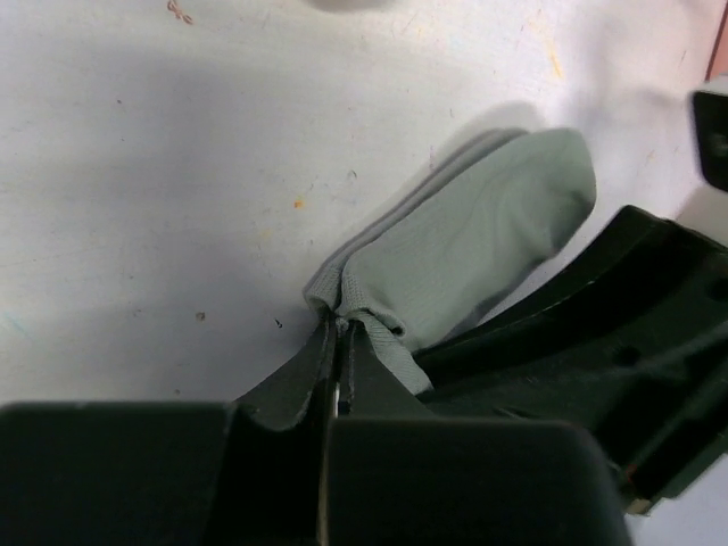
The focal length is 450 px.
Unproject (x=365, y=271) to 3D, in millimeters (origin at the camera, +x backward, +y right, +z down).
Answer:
(-155, 1, -2)

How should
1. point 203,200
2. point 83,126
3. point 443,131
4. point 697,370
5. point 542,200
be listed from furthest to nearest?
point 542,200 → point 443,131 → point 697,370 → point 203,200 → point 83,126

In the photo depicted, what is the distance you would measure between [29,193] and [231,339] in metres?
0.063

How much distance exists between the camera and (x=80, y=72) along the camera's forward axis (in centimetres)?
9.3

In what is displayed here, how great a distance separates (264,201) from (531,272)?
154 millimetres

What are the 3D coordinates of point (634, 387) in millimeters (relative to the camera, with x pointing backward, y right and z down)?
(-146, 90, 37)

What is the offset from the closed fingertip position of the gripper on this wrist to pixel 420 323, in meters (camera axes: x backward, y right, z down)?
(-0.031, 0.029, 0.002)

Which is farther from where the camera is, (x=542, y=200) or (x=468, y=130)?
(x=542, y=200)

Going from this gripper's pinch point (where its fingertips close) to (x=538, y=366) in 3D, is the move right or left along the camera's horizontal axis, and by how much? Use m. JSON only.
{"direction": "right", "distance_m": 0.066}

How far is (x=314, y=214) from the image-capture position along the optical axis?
0.458 feet

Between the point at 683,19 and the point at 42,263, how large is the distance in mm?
346

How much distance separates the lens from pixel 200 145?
112 millimetres

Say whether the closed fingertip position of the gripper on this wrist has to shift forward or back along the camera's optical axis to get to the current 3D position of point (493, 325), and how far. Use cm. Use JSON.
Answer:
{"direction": "forward", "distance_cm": 2.9}

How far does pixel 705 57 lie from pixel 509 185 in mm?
234

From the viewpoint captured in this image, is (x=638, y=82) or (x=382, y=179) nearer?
(x=382, y=179)

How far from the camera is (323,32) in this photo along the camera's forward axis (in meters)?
0.124

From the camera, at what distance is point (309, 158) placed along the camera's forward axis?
0.437 feet

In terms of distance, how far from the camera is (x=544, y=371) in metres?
0.148

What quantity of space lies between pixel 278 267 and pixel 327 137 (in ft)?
0.139

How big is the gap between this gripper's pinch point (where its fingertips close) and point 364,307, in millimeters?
10

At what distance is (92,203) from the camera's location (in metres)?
0.101

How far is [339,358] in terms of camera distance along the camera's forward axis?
0.110m

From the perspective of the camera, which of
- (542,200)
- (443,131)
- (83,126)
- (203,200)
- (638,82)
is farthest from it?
(638,82)

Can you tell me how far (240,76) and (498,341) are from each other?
13.0 cm

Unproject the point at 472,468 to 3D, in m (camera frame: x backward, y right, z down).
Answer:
(-0.031, 0.008, 0.013)

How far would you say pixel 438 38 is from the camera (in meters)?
0.151

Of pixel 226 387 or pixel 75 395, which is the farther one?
pixel 226 387
